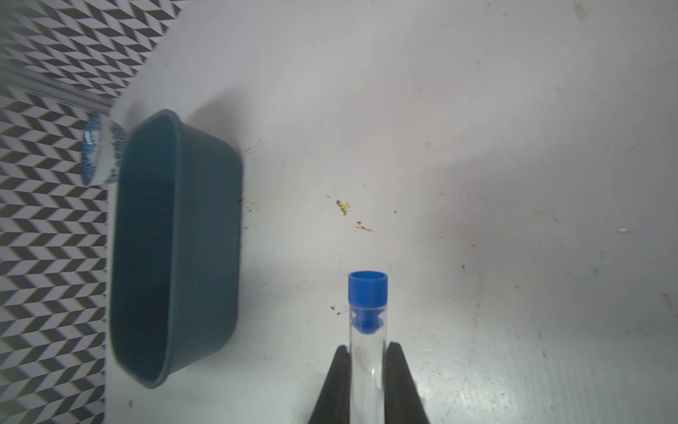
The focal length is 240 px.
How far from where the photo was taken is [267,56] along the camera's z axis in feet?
0.85

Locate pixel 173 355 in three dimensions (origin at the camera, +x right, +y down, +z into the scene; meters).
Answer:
(-0.153, 0.106, 0.200)

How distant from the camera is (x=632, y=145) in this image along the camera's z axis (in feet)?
0.36

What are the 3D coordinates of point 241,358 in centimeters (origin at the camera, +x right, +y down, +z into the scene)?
(-11.7, 13.5, 24.9)

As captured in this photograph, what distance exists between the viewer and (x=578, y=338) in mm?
117

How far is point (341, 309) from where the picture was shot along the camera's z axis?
0.614 feet

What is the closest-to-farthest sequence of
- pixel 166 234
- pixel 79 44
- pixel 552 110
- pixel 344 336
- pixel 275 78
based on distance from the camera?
pixel 552 110, pixel 344 336, pixel 275 78, pixel 166 234, pixel 79 44

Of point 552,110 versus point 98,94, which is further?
point 98,94

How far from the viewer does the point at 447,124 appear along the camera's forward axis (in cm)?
15.5

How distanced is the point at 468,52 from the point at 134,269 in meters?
0.40

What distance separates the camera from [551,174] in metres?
0.13

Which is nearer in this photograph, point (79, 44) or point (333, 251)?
point (333, 251)

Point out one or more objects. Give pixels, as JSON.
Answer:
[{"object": "held tube", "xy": [368, 382]}]

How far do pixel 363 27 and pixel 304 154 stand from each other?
109 mm

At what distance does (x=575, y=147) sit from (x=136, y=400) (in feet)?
2.08

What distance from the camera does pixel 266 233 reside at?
240 mm

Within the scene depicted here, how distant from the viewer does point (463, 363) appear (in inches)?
5.59
